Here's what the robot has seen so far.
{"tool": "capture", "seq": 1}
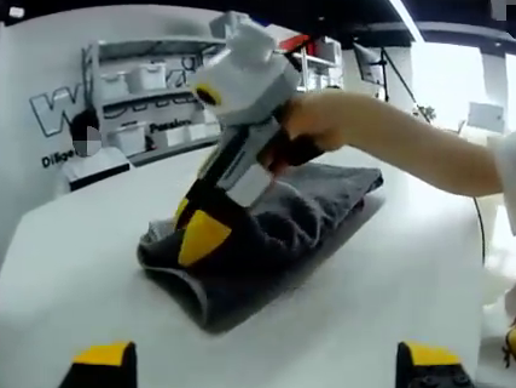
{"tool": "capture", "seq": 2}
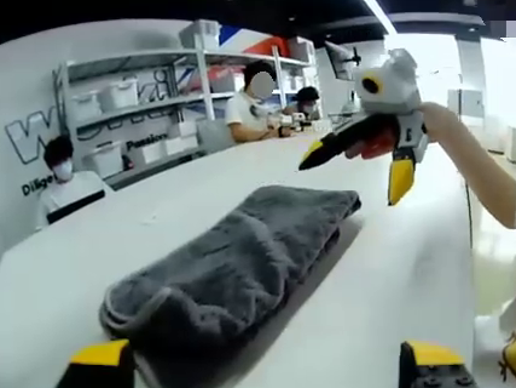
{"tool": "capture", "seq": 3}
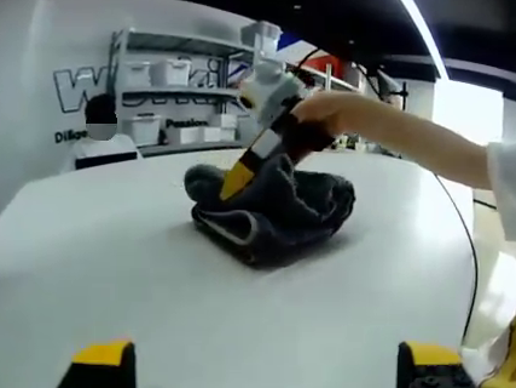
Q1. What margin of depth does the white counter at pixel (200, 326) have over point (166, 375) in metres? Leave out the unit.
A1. 0.05

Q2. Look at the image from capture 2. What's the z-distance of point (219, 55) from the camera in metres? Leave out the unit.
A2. 2.91

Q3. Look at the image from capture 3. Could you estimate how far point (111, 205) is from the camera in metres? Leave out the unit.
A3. 0.43

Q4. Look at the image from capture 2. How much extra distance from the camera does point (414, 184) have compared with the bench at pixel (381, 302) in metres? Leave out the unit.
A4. 0.29

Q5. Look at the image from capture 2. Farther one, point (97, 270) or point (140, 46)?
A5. point (140, 46)

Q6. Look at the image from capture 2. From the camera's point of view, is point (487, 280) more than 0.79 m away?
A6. yes

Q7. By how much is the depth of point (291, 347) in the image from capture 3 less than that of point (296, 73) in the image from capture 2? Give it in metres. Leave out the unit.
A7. 4.56

